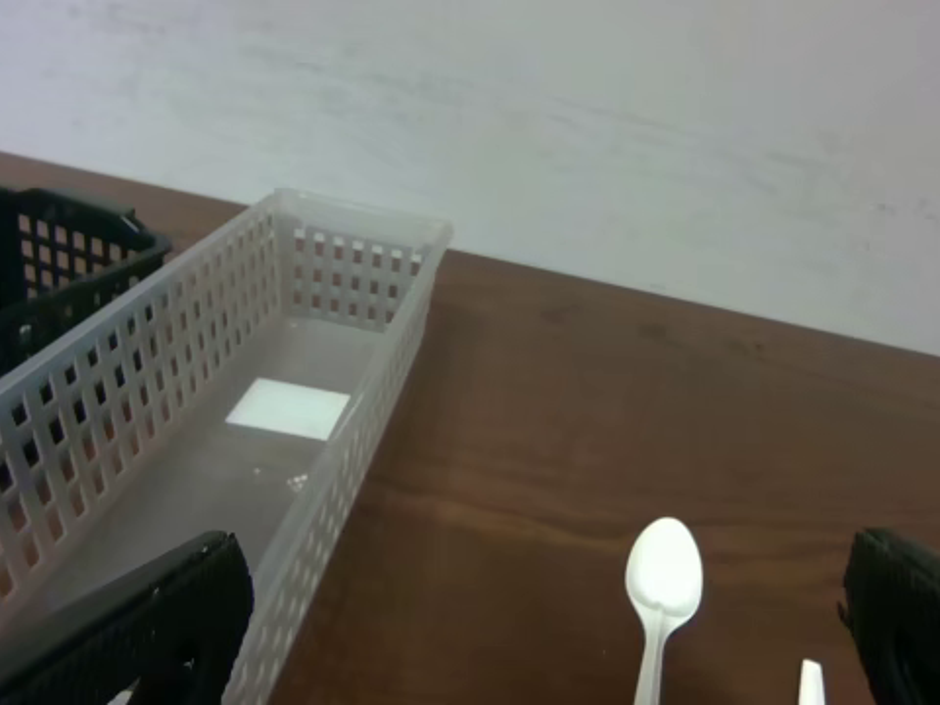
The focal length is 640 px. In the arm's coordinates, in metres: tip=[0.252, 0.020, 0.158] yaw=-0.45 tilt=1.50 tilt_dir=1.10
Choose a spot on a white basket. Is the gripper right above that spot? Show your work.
White basket: pixel (208, 423)
Spot straight below the gripper: below the image
Offset right in the image ≈ -0.155 m
Offset up in the image ≈ 0.217 m
Image right, in the arm's axes = (cos(yaw), sin(yaw)) = (cos(-0.45), sin(-0.45)) = (0.900, -0.435)
Image up, in the arm's axes = (-sin(yaw), cos(yaw)) = (0.435, 0.900)
Move = offset right * image right + offset up * image up = -0.155 * (0.900, -0.435) + 0.217 * (0.435, 0.900) = (-0.045, 0.263) m
Target = tip + move = (0.252, 0.020) + (-0.045, 0.263) = (0.207, 0.283) m
Length of the move = sqrt((-0.045)^2 + 0.263^2) = 0.267 m
Lined up (within 0.02 m)? 0.267 >= 0.02, so no
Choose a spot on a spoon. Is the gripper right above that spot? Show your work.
Spoon: pixel (660, 586)
Spot straight below the gripper: below the image
Offset right in the image ≈ 0.091 m
Offset up in the image ≈ 0.150 m
Image right, in the arm's axes = (cos(yaw), sin(yaw)) = (cos(-0.45), sin(-0.45)) = (0.900, -0.435)
Image up, in the arm's axes = (-sin(yaw), cos(yaw)) = (0.435, 0.900)
Move = offset right * image right + offset up * image up = 0.091 * (0.900, -0.435) + 0.150 * (0.435, 0.900) = (0.147, 0.095) m
Target = tip + move = (0.252, 0.020) + (0.147, 0.095) = (0.399, 0.115) m
Length of the move = sqrt(0.147^2 + 0.095^2) = 0.175 m
Lined up (within 0.02 m)? 0.175 >= 0.02, so no
